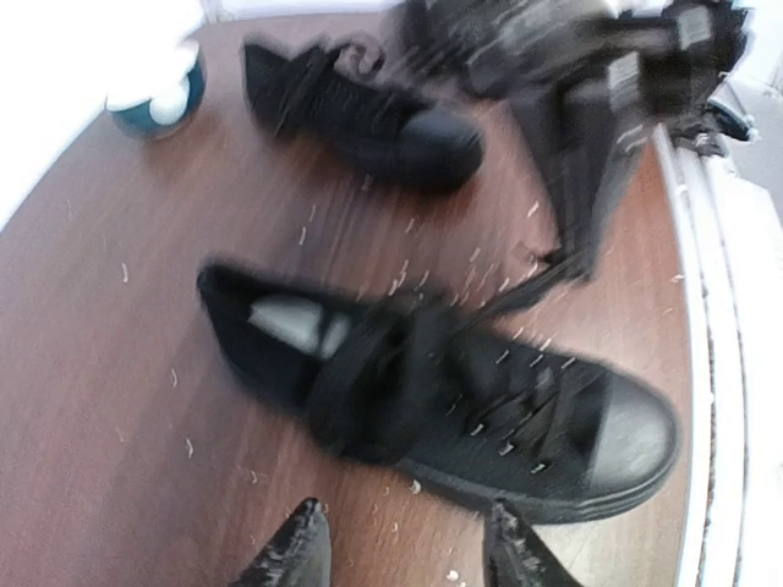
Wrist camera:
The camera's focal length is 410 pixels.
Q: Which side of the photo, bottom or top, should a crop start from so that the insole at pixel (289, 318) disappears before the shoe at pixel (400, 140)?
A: Bottom
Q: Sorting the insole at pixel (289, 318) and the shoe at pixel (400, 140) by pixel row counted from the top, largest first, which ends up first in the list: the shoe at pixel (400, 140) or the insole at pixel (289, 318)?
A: The insole
